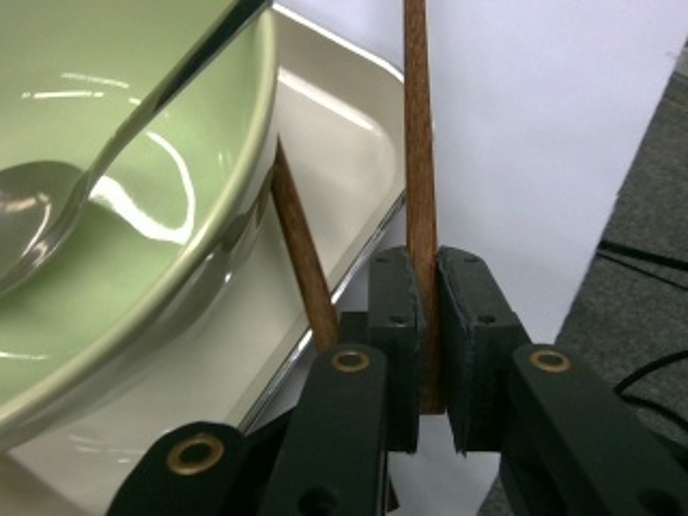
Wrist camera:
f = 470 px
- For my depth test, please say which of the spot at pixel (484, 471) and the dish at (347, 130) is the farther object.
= dish at (347, 130)
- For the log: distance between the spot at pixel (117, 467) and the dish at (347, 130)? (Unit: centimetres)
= 11.0
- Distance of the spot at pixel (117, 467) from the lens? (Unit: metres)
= 0.113
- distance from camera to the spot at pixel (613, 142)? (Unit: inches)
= 5.8
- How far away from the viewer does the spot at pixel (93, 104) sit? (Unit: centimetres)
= 13.0
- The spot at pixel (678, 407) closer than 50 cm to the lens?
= no
